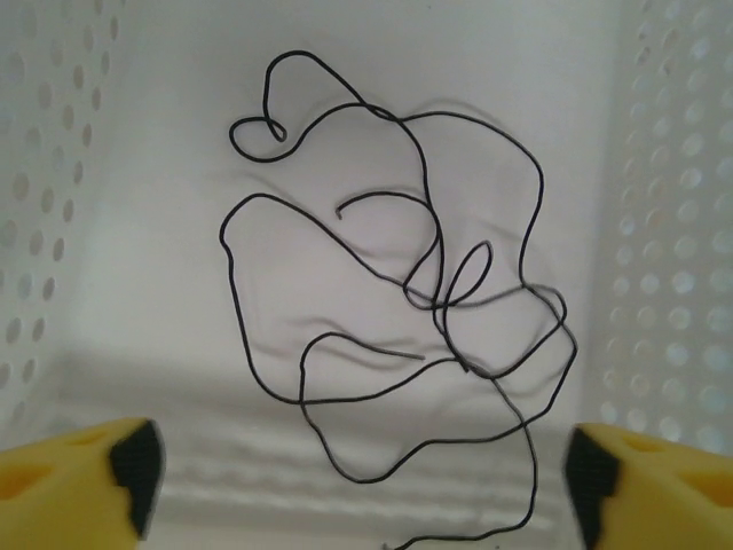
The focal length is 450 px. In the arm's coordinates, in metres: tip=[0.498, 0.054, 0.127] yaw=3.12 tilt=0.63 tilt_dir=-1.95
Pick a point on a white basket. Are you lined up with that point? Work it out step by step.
White basket: at (123, 94)
Going straight down, the gripper lands at: (301, 387)
Gap right in the image ~ -0.078 m
Gap up in the image ~ 0.121 m
Image right, in the arm's axes = (cos(yaw), sin(yaw)) = (cos(3.12), sin(3.12)) = (-1.000, 0.022)
Image up, in the arm's axes = (-sin(yaw), cos(yaw)) = (-0.022, -1.000)
Move = gap right * image right + gap up * image up = -0.078 * (-1.000, 0.022) + 0.121 * (-0.022, -1.000) = (0.075, -0.123) m
Goal = tip + move = (0.498, 0.054) + (0.075, -0.123) = (0.573, -0.069) m
Distance to move = sqrt(0.075**2 + (-0.123)**2) = 0.144 m
Lined up (within 0.02 m)? 0.144 >= 0.02, so no
